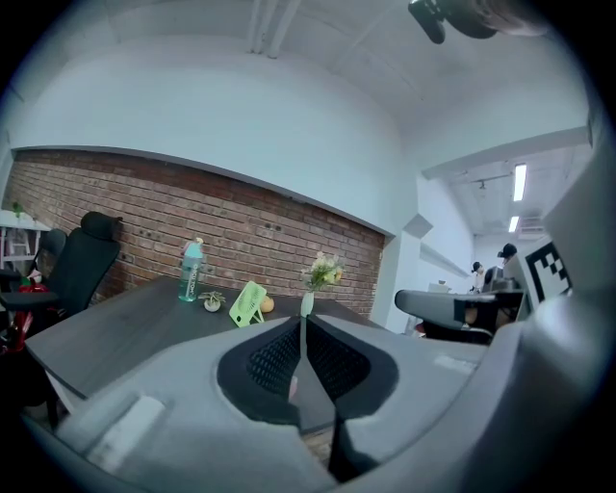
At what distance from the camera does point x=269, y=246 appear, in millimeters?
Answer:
932 mm.
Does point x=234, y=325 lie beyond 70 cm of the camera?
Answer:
Nope.
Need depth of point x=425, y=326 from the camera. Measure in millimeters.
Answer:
123 mm.
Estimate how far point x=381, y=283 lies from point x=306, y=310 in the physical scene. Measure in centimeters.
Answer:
96.8 cm.
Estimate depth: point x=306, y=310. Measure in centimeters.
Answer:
67.6 cm.
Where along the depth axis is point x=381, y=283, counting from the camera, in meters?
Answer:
1.297 m.
